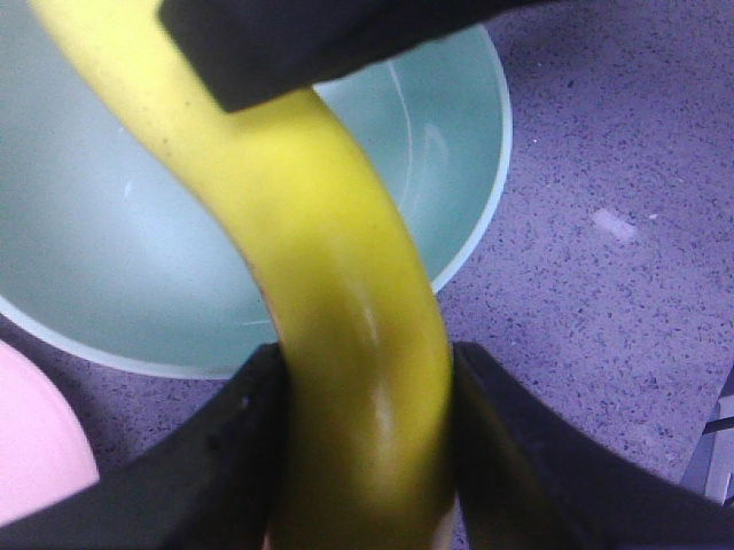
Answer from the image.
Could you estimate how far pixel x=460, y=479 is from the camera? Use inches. 4.2 inches or so.
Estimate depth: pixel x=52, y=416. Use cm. Around 21.6 centimetres.
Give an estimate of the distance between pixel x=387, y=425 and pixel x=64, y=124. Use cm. It comes to 20.9 centimetres.
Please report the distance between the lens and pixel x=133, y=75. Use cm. 10.0 centimetres.
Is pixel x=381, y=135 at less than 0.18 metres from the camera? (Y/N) N.
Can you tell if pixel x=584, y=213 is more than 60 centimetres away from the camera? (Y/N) N.
